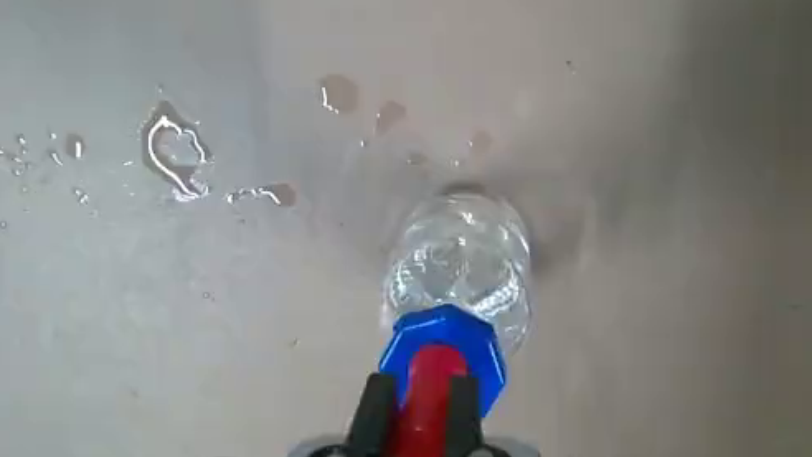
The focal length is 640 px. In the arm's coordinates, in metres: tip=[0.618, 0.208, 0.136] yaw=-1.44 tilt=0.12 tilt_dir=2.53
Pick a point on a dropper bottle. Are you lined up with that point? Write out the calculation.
Dropper bottle: at (456, 259)
Going straight down, the gripper lands at: (426, 406)
Gap right in the image: about 0.001 m
Gap up in the image: about 0.015 m
Image right, in the arm's axes = (cos(yaw), sin(yaw)) = (cos(-1.44), sin(-1.44)) = (0.130, -0.991)
Image up, in the arm's axes = (-sin(yaw), cos(yaw)) = (0.991, 0.130)
Move = gap right * image right + gap up * image up = 0.001 * (0.130, -0.991) + 0.015 * (0.991, 0.130) = (0.015, 0.001) m
Goal = tip + move = (0.618, 0.208) + (0.015, 0.001) = (0.633, 0.209) m
Length of the move = sqrt(0.015^2 + 0.001^2) = 0.015 m
Lined up (within 0.02 m)? 0.015 < 0.02, so yes
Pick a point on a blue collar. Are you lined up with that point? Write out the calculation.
Blue collar: at (477, 342)
Going straight down, the gripper lands at: (426, 406)
Gap right in the image: about 0.011 m
Gap up in the image: about 0.007 m
Image right, in the arm's axes = (cos(yaw), sin(yaw)) = (cos(-1.44), sin(-1.44)) = (0.130, -0.991)
Image up, in the arm's axes = (-sin(yaw), cos(yaw)) = (0.991, 0.130)
Move = gap right * image right + gap up * image up = 0.011 * (0.130, -0.991) + 0.007 * (0.991, 0.130) = (0.008, -0.010) m
Goal = tip + move = (0.618, 0.208) + (0.008, -0.010) = (0.626, 0.198) m
Length of the move = sqrt(0.008^2 + (-0.010)^2) = 0.013 m
Lined up (within 0.02 m)? 0.013 < 0.02, so yes
